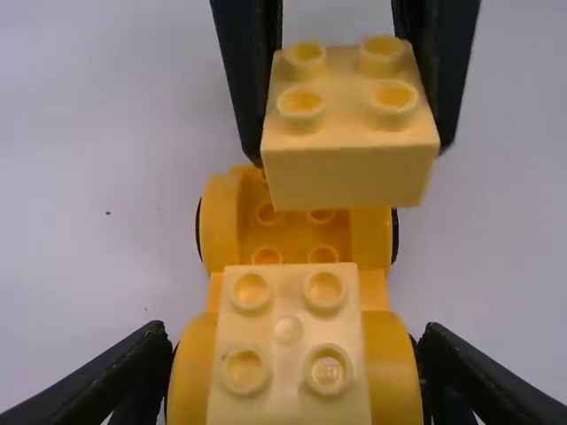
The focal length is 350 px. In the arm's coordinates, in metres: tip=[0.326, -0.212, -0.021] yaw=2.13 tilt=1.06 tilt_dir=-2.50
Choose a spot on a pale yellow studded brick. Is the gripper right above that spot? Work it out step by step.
Pale yellow studded brick: at (288, 329)
Going straight down, the gripper lands at: (292, 341)
Gap right in the picture ~ 0.003 m
Gap up in the picture ~ -0.003 m
Picture right, in the arm's axes = (cos(yaw), sin(yaw)) = (cos(2.13), sin(2.13)) = (-0.531, 0.848)
Picture up, in the arm's axes = (-sin(yaw), cos(yaw)) = (-0.848, -0.531)
Move = gap right * picture right + gap up * picture up = 0.003 * (-0.531, 0.848) + (-0.003) * (-0.848, -0.531) = (0.001, 0.004) m
Goal = tip + move = (0.326, -0.212) + (0.001, 0.004) = (0.327, -0.208) m
Length of the move = sqrt(0.001**2 + 0.004**2) = 0.004 m
Lined up (within 0.02 m)? 0.004 < 0.02, so yes
